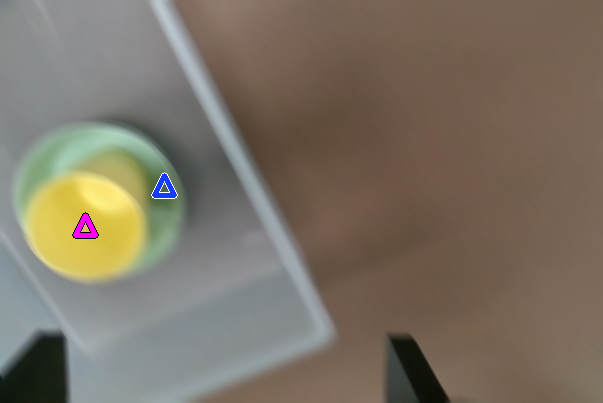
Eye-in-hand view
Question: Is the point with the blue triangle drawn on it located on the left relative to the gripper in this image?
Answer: yes

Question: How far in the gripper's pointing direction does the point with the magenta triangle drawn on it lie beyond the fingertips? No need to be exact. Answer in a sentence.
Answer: The point with the magenta triangle drawn on it is 0.19 m ahead.

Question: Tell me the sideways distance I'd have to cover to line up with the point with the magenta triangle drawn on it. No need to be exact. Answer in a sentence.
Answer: Roughly 0.11 m to the left for the point with the magenta triangle drawn on it.

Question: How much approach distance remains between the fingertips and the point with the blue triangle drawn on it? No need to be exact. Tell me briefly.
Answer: Something like 0.24 m.

